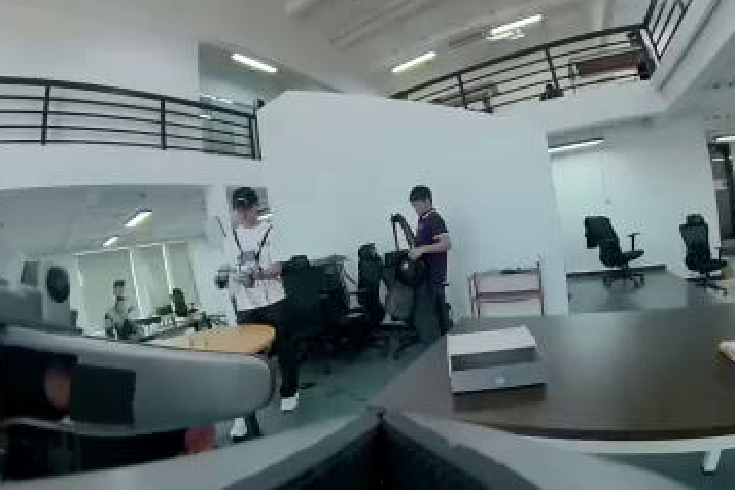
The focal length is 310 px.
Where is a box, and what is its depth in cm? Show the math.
Pixel: (499, 359)
Edges: (450, 364), (540, 353)
Apparent size = √((540 − 450)² + (364 − 353)²) = 91 px
Real size ≈ 26.2 cm
Depth = focal length × real size ÷ apparent size = 310 × 26.2 ÷ 91 = 89.3 cm
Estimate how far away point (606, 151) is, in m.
4.397
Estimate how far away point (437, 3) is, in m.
4.787
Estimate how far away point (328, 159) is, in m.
3.937
